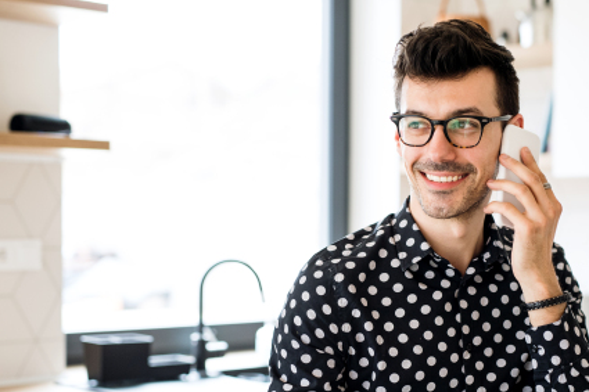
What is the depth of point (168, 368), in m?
2.71
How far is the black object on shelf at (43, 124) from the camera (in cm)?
240.2
